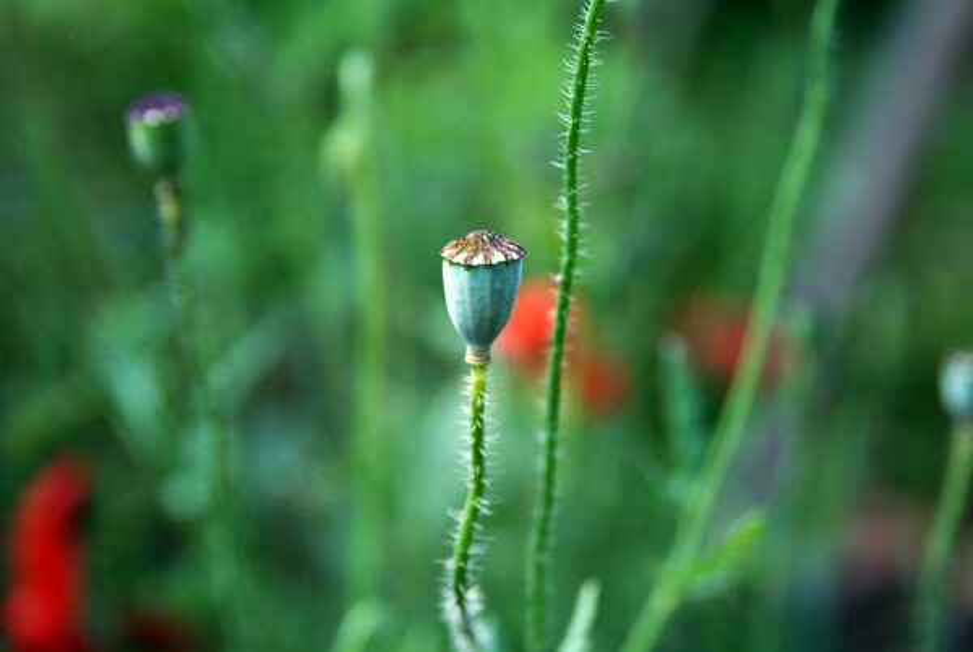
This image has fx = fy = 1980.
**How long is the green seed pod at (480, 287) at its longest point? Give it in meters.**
0.017 m

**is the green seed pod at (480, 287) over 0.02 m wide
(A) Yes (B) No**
B

